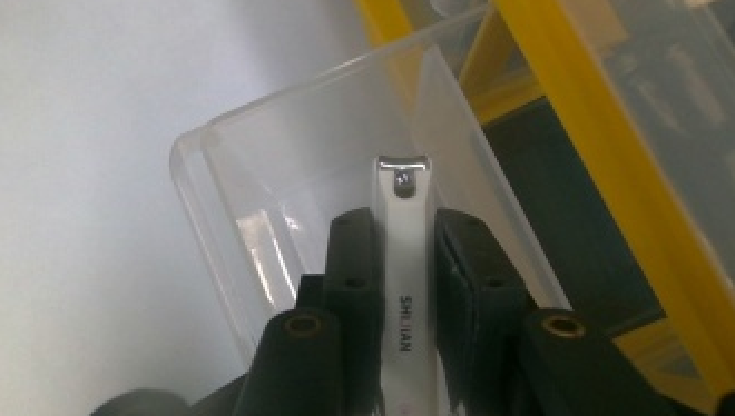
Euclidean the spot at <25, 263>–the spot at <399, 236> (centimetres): 22
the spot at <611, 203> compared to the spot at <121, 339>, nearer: spot at <611, 203>
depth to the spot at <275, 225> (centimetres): 23
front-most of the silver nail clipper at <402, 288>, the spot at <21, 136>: silver nail clipper at <402, 288>
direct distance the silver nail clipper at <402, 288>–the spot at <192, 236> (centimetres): 16
